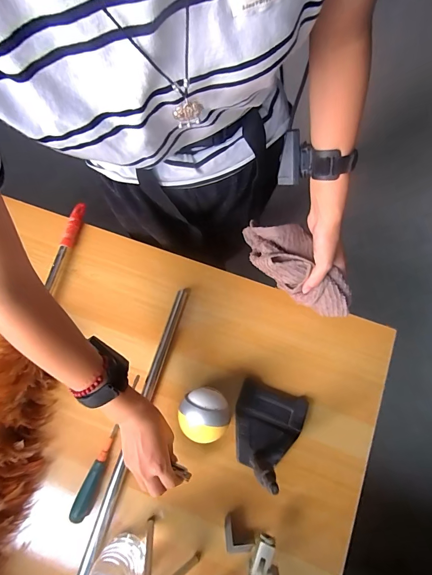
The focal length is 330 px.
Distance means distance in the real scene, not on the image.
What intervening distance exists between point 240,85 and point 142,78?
0.08 meters

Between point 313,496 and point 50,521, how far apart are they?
645 millimetres

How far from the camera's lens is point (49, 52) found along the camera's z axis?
0.19 metres

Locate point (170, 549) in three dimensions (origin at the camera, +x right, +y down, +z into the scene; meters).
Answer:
(-0.067, 0.386, 0.486)

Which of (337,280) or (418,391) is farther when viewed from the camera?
(418,391)

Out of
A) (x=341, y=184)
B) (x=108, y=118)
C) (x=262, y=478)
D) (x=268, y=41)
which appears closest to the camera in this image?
(x=268, y=41)

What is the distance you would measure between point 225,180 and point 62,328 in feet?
0.94

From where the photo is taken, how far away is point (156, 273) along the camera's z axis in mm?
611

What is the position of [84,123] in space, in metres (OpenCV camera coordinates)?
(-0.095, -0.119, 0.241)

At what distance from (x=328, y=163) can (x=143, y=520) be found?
55.9cm

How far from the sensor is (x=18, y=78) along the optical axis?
0.19 meters

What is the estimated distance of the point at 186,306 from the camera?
1.919 ft

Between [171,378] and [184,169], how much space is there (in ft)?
1.07

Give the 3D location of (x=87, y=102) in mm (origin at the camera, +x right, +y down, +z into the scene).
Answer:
(-89, -128, 229)

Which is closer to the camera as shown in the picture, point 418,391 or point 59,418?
point 59,418

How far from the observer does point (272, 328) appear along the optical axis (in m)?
0.57

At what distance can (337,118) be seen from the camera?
373 millimetres

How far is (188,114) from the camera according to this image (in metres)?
0.25

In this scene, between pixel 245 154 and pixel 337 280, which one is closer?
pixel 245 154

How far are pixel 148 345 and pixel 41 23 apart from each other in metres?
0.47

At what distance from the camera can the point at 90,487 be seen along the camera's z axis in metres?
0.49

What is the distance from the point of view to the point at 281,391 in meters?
0.54

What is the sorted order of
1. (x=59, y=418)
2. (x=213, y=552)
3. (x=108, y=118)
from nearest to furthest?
(x=108, y=118) → (x=213, y=552) → (x=59, y=418)
